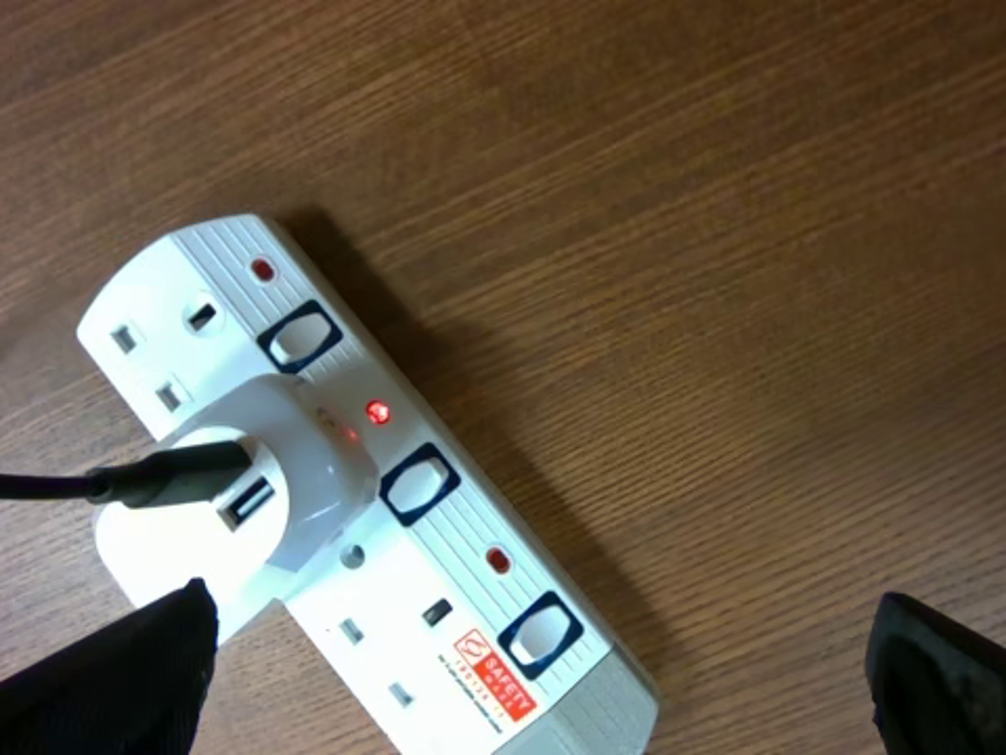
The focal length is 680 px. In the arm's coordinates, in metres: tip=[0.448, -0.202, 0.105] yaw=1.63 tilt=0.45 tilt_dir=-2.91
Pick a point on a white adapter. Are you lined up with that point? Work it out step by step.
White adapter: pixel (365, 531)
Going straight down, the gripper lands at: (574, 493)
Gap right in the image ≈ -0.059 m
Gap up in the image ≈ -0.009 m
Image right, in the arm's axes = (cos(yaw), sin(yaw)) = (cos(1.63), sin(1.63)) = (-0.059, 0.998)
Image up, in the arm's axes = (-sin(yaw), cos(yaw)) = (-0.998, -0.059)
Move = gap right · image right + gap up · image up = -0.059 · (-0.059, 0.998) + (-0.009) · (-0.998, -0.059) = (0.012, -0.058) m
Goal = tip + move = (0.448, -0.202) + (0.012, -0.058) = (0.460, -0.260) m
Length of the move = √(0.012² + (-0.058)²) = 0.059 m
Lined up (within 0.02 m)? 0.059 ≥ 0.02, so no
